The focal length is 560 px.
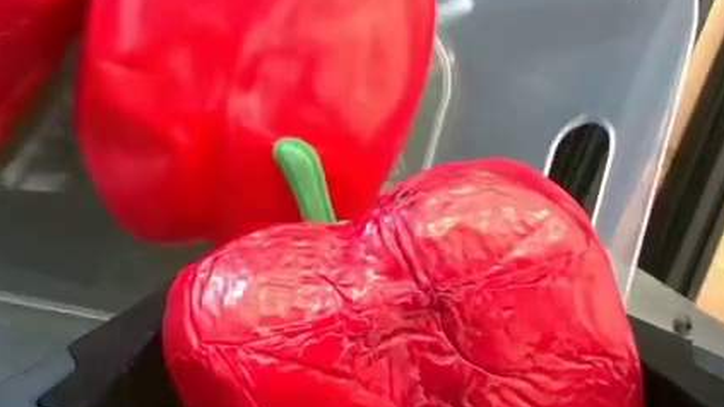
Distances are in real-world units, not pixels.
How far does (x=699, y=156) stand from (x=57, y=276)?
0.250 meters

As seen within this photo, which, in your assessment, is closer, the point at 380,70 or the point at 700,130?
the point at 380,70

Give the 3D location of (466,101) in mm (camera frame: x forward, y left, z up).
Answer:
(207, -37, 37)

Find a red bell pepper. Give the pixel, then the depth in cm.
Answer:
(411, 354), 7.3 cm

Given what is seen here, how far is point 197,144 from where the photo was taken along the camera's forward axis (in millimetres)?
108

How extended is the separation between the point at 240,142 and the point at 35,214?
0.079m

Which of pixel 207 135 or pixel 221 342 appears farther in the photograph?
pixel 207 135

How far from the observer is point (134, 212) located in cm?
11.2

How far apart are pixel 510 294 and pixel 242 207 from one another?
0.059 m

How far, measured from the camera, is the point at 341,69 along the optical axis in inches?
4.33

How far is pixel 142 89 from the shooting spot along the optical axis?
0.105 metres

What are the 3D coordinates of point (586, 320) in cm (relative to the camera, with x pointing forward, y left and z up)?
(7.3, -2.8, -1.5)

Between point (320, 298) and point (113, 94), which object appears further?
point (113, 94)

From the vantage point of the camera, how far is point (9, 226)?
0.482 ft

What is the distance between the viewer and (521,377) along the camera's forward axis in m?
0.070

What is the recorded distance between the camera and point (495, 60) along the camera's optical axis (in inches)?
8.22

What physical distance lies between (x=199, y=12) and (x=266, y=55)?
15mm

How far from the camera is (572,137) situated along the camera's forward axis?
21.3 cm
